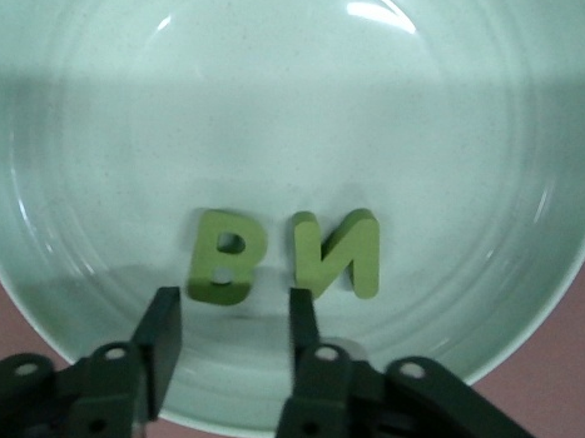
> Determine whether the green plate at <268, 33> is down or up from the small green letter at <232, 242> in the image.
up
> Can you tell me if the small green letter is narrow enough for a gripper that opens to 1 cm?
no
